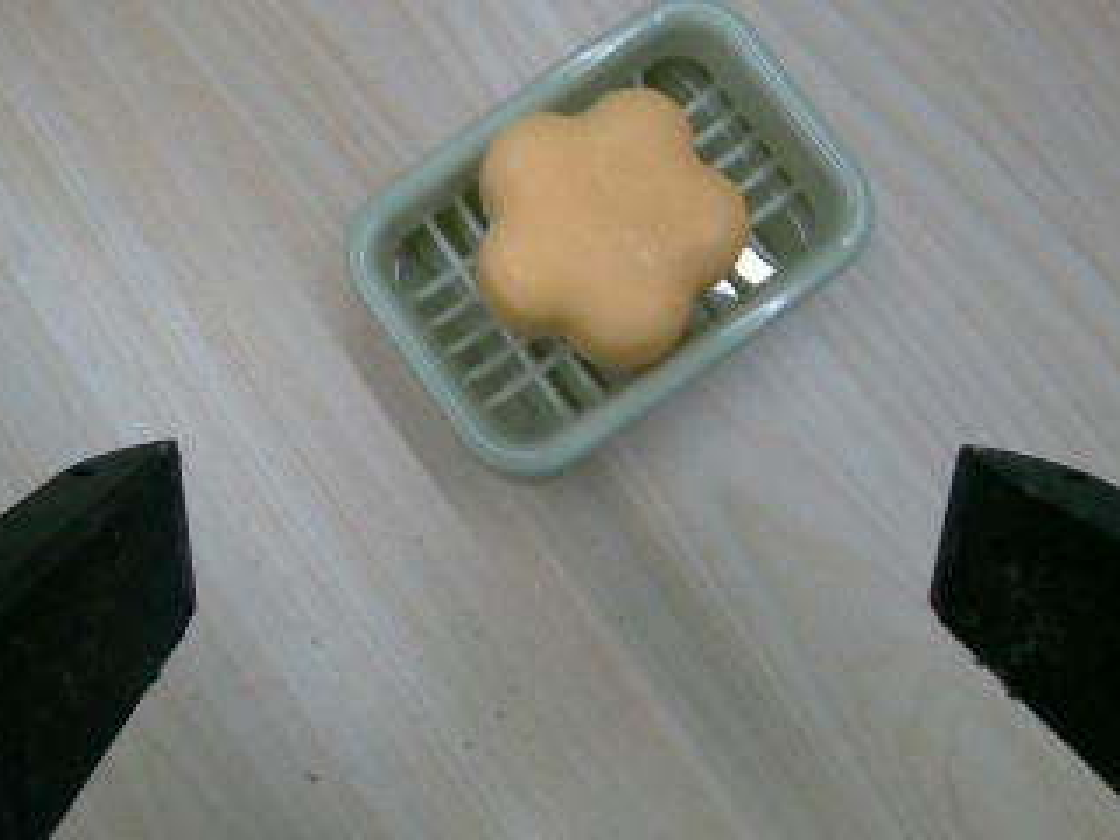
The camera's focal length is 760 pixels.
Operator: Would you say the flower-shaped orange soap is wider than 3 inches? Return a boolean.
Robot: False
Operator: Camera-wise, the soap dish or the flower-shaped orange soap, which is closer?
Robot: The flower-shaped orange soap
